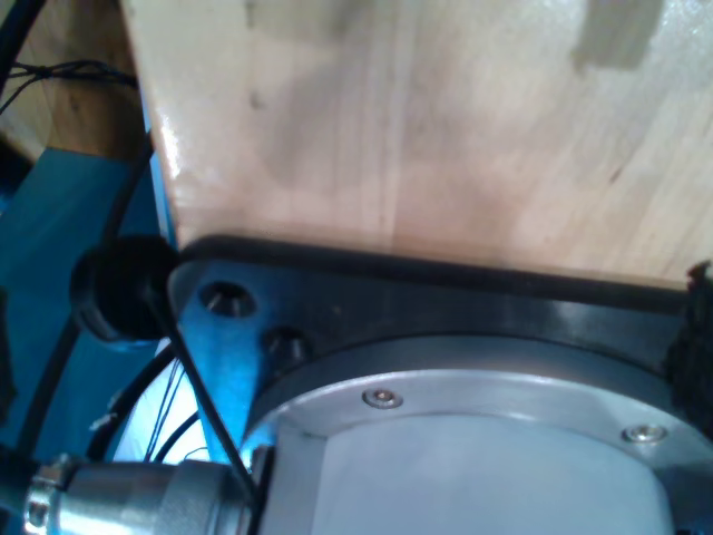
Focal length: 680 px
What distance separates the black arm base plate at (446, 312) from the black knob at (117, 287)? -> Approximately 0.070 metres.
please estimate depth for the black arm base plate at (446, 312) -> 0.134 metres from the camera.
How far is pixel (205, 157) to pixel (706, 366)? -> Approximately 0.097 metres.
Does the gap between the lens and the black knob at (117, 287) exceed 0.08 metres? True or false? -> true
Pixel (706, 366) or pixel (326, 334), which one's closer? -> Going with pixel (706, 366).
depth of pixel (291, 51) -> 0.103 metres, roughly.
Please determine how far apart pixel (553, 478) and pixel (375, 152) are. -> Somewhere around 0.070 metres.
